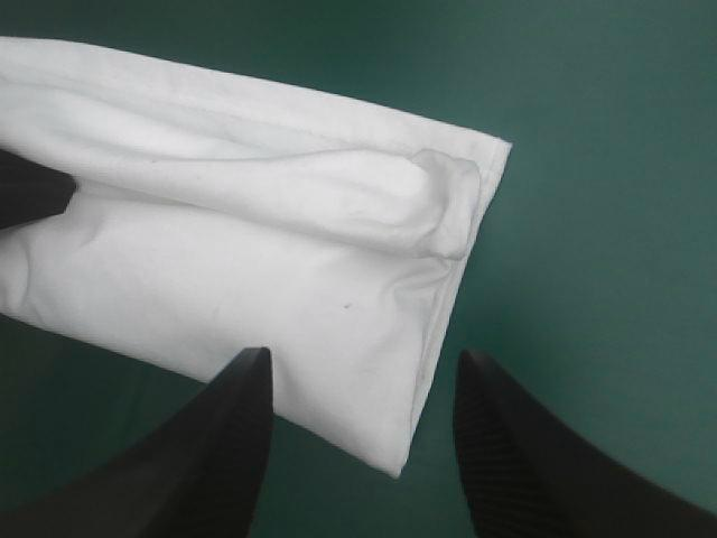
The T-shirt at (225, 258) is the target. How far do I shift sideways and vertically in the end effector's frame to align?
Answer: Left by 6.1 centimetres and down by 2.2 centimetres.
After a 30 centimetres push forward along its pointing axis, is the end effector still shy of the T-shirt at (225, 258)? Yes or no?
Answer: No.
